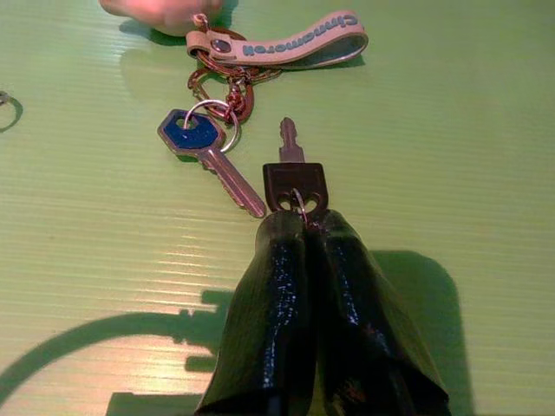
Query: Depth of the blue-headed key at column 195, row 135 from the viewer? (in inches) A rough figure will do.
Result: 5 in
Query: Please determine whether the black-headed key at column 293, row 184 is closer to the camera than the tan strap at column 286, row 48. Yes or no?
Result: yes
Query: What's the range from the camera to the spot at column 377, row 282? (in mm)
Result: 68 mm
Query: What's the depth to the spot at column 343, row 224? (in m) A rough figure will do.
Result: 0.10 m
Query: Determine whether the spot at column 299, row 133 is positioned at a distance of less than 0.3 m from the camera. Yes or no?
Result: yes
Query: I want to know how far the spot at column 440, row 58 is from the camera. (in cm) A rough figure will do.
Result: 16 cm
